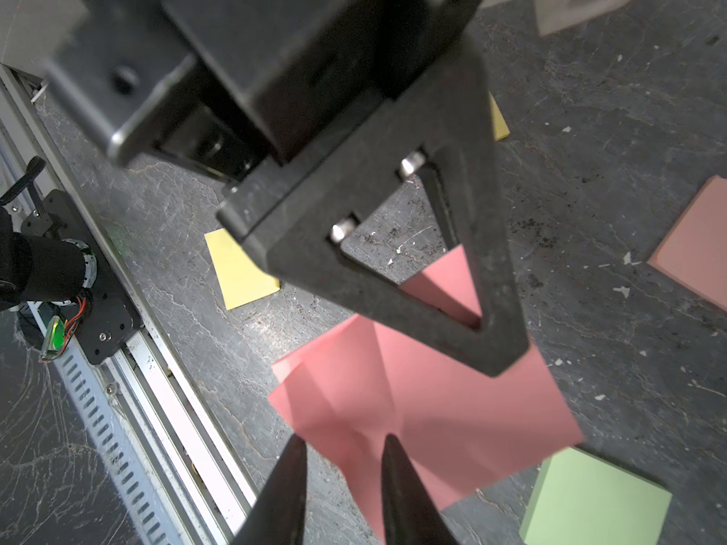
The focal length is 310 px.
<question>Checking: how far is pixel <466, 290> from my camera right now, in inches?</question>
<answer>3.7 inches</answer>
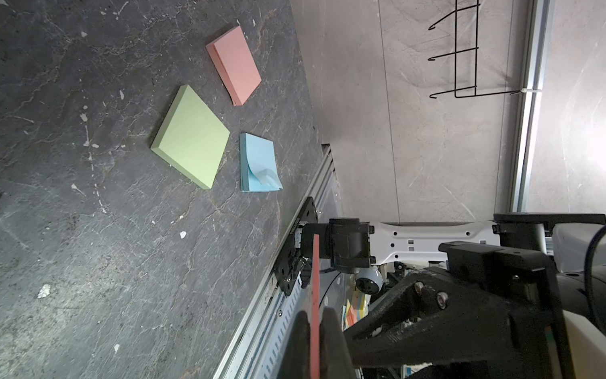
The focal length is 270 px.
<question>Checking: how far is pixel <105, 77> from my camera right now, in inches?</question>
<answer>8.6 inches</answer>
